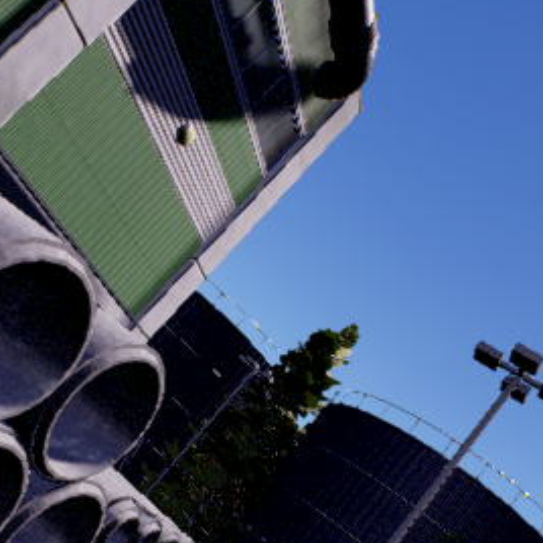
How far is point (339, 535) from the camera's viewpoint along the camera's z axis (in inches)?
1232

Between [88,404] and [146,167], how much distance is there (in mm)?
8058

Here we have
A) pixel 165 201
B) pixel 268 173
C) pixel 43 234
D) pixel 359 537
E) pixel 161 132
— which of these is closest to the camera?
pixel 43 234

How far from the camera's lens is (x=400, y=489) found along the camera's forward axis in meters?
31.9

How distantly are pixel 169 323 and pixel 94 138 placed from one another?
27.6 m

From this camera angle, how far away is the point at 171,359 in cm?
4041

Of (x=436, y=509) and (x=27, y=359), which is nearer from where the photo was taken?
(x=27, y=359)

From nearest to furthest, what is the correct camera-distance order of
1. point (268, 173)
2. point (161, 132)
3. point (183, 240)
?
1. point (161, 132)
2. point (183, 240)
3. point (268, 173)

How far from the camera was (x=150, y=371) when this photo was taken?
8.41m

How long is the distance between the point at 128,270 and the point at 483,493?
2323cm

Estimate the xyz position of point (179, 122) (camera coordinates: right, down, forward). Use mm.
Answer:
(-2187, -3350, 16037)

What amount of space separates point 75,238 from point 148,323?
13.2ft

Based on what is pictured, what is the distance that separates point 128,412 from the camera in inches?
345

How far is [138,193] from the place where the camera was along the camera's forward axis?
16.0 m

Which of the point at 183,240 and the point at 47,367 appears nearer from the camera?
the point at 47,367

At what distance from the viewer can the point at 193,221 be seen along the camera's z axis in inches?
714

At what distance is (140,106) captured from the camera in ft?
48.9

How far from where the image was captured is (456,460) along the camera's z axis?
1475 cm

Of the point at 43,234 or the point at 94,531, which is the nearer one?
the point at 43,234

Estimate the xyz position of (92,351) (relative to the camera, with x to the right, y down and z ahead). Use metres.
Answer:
(-2.05, 0.95, 7.33)

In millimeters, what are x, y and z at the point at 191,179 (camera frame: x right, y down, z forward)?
(-2073, -2218, 17273)

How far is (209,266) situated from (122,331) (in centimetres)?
1139

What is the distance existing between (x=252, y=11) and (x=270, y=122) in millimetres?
3266
